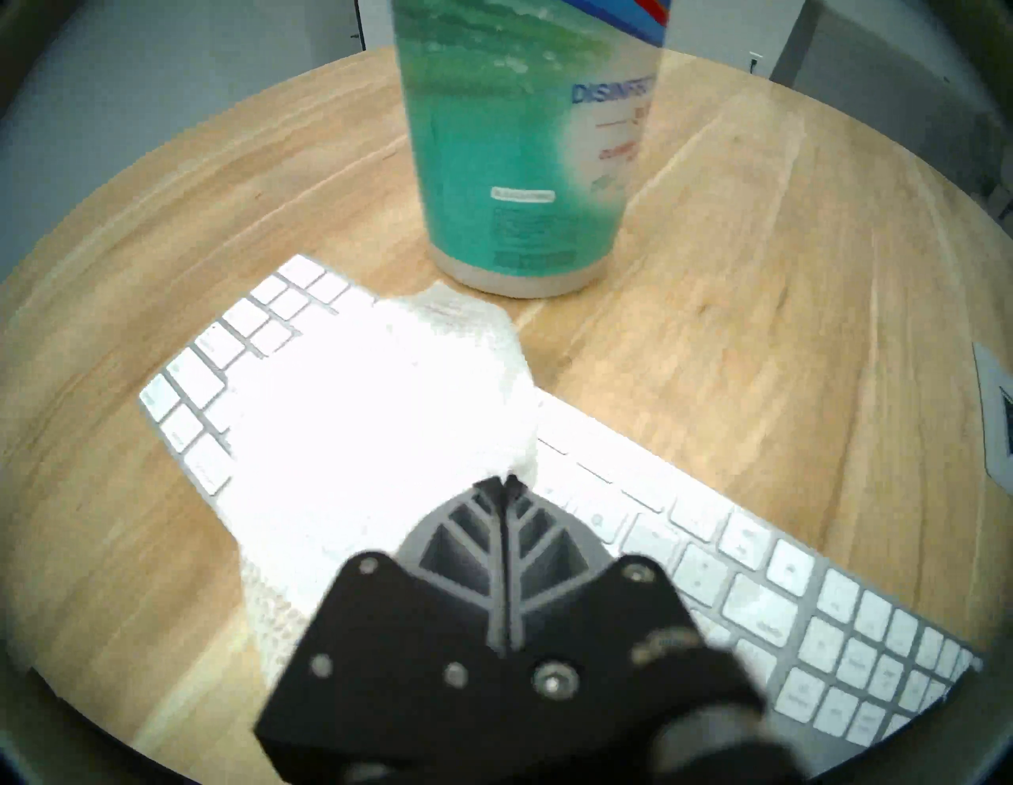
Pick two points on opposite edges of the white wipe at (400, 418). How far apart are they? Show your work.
Real size ≈ 13.4 cm
Endpoints: (225, 524), (520, 347)
Size in pixels = sqrt((520 - 225)^2 + (524 - 347)^2) = 344 px
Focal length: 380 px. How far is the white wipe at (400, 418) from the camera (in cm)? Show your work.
Distance from the camera = focal length * real size / size in pixels = 380 * 13.4 / 344 = 14.8 cm
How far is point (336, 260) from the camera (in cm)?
21.5
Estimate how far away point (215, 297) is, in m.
0.201
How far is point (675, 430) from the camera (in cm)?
15.5
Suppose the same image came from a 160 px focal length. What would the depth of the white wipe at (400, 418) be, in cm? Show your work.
Distance from the camera = focal length * real size / size in pixels = 160 * 13.4 / 344 = 6.2 cm
